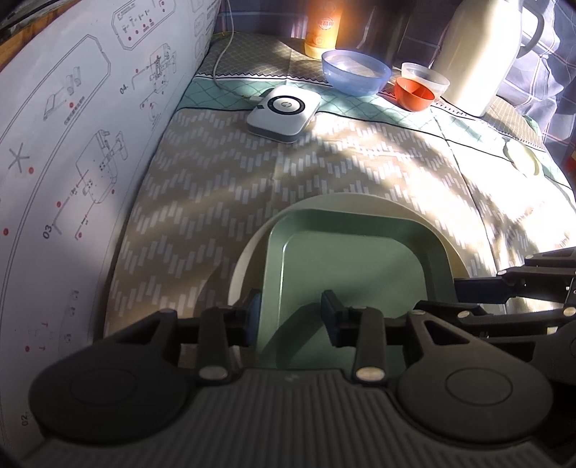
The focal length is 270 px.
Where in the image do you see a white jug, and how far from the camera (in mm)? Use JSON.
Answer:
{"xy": [475, 54], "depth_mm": 308}

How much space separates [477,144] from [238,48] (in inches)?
17.75

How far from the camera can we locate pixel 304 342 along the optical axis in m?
0.159

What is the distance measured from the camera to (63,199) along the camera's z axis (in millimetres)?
139

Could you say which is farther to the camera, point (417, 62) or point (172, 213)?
point (417, 62)

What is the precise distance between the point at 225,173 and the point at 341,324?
19.1cm

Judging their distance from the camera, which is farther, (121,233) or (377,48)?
(377,48)

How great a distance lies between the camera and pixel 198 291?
0.190m

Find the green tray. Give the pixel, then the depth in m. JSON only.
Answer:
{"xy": [355, 259], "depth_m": 0.196}

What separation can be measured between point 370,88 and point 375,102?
0.033 metres

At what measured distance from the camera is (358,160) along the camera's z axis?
27.5 cm

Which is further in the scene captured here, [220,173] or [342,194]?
[220,173]

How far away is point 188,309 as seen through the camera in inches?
7.14

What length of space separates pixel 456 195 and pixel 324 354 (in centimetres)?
24.0

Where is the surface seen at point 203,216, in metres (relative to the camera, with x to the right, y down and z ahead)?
(-0.077, -0.015, 0.223)

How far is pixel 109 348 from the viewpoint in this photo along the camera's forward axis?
2.37 inches

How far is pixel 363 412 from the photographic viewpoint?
0.155 feet

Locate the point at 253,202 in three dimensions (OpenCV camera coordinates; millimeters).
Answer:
(-35, -28, 234)

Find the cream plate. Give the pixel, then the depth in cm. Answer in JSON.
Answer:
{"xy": [403, 210], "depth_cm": 21.5}

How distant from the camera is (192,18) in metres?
0.257
